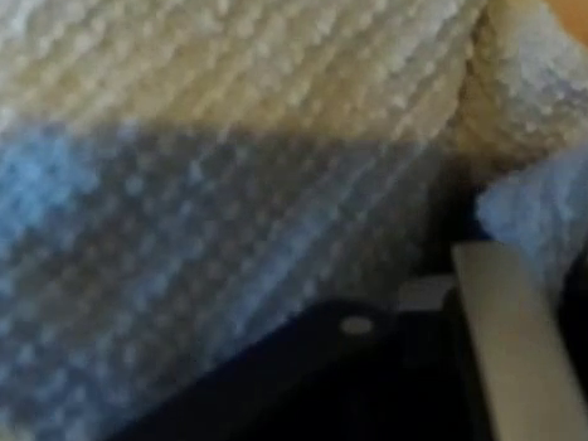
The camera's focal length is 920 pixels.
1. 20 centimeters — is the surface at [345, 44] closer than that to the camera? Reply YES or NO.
YES.
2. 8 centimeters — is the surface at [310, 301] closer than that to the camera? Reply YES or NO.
NO.
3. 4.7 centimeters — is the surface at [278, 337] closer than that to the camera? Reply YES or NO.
NO.
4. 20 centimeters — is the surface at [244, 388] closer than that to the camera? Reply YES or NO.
YES.
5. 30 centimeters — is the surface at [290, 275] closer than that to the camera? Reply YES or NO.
YES.
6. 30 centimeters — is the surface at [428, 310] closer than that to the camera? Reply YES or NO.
YES.
